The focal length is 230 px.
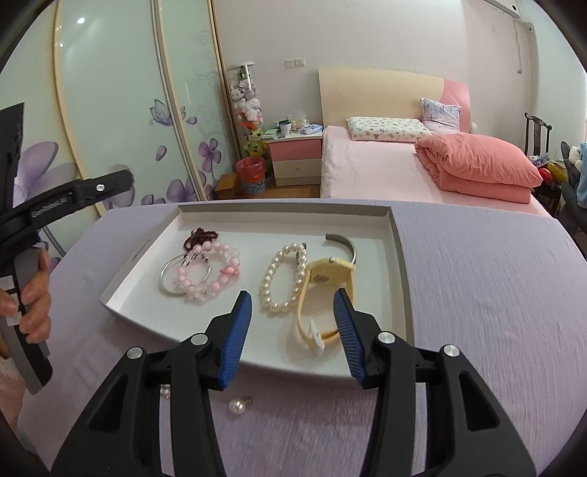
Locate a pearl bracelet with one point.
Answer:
[283,279]

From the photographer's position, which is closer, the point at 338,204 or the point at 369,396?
the point at 369,396

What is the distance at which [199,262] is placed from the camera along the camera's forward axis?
275 mm

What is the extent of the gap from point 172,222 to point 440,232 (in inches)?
16.06

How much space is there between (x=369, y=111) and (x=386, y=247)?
76.72 inches

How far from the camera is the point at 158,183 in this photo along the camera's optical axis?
116.5 centimetres

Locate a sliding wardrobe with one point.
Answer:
(110, 110)

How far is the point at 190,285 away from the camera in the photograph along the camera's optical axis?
0.23m

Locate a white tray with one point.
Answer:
[398,264]

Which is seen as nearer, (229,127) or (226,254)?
(226,254)

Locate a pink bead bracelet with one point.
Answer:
[208,277]

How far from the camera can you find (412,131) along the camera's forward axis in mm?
1401

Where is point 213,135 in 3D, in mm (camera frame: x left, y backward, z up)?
(678, -1703, 877)

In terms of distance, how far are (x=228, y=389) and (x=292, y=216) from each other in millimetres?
226

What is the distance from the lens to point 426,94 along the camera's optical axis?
4.880 ft

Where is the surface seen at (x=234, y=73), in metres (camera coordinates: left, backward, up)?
(0.528, -1.601, 1.489)

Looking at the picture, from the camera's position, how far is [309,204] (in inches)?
11.65

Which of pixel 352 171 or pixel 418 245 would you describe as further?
pixel 352 171

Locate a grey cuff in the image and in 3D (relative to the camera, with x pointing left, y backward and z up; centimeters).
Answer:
(347, 244), at (-6.5, -26.5, -0.7)

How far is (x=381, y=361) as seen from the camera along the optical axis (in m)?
0.07

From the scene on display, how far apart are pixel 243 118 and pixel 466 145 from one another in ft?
5.82

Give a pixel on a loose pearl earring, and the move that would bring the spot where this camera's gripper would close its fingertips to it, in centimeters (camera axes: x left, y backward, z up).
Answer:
[239, 404], offset (4.2, -0.7, -9.2)

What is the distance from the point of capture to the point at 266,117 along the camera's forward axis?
1.97 m
